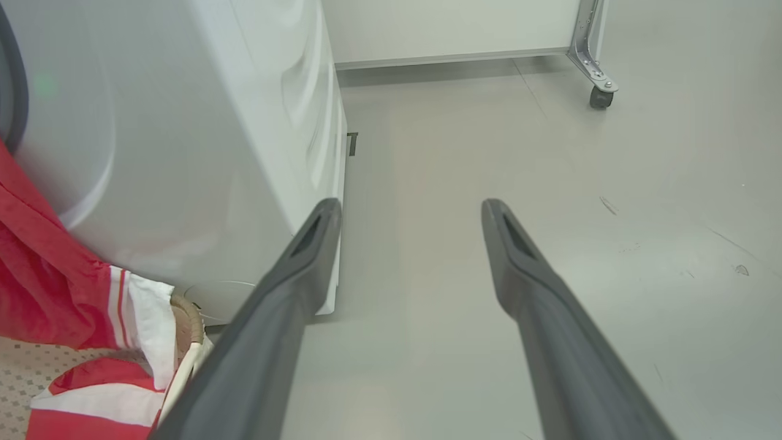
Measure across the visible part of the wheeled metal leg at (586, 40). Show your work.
Real span ~ 26.4 cm
Endpoints: (580, 0), (598, 108)
Span in pixels = sqrt((598 - 580)**2 + (108 - 0)**2) = 109 px
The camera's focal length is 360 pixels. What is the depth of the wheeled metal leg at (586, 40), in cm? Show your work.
Depth = focal length * real span / span in pixels = 360 * 26.4 / 109 = 87.2 cm
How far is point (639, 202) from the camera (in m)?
0.626
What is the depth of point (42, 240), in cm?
30.4
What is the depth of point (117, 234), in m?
0.339
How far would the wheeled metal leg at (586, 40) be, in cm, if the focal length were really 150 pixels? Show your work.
Depth = focal length * real span / span in pixels = 150 * 26.4 / 109 = 36.3 cm
